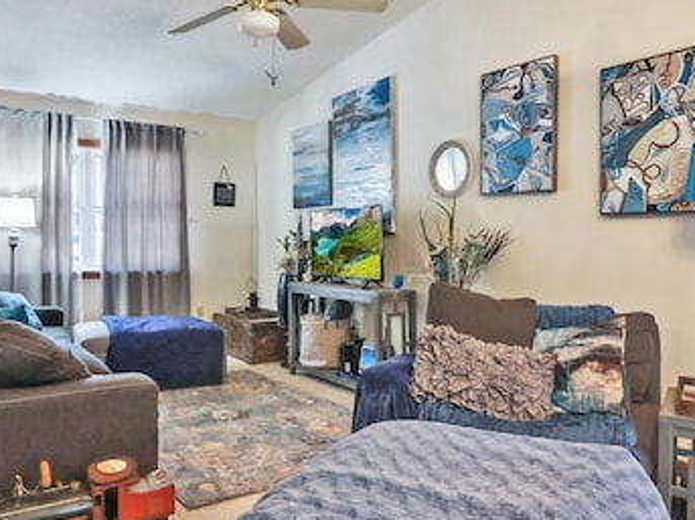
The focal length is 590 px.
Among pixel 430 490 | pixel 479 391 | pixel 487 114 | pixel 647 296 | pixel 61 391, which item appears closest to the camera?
pixel 430 490

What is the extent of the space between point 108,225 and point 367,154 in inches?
98.2

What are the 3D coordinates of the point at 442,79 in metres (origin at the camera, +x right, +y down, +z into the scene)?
(0.66, -1.28, 4.27)

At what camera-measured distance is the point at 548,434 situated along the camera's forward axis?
7.83 ft

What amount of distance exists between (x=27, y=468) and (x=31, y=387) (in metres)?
0.29

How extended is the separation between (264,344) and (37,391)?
10.7 ft

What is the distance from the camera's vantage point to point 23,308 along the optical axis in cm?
387

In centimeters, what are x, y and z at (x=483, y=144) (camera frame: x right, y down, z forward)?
(88, -77, 402)

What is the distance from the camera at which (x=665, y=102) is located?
315 cm

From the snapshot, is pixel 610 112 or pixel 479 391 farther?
pixel 610 112

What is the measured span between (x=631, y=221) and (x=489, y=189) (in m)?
0.91

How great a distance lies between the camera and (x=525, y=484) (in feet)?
5.29

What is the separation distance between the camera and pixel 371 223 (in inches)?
179

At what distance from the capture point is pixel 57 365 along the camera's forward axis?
7.03 feet

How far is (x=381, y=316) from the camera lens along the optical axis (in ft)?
14.1

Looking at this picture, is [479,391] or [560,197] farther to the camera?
[560,197]

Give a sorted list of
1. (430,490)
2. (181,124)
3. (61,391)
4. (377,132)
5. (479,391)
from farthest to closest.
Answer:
(181,124) → (377,132) → (479,391) → (61,391) → (430,490)

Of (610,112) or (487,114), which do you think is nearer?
(610,112)

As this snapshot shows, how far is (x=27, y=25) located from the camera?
3.80 meters

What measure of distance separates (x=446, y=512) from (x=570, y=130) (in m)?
2.75

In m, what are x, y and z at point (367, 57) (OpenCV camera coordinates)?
(0.15, -1.66, 4.84)

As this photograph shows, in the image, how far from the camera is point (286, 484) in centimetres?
158

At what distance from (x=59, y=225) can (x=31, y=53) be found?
1526 mm
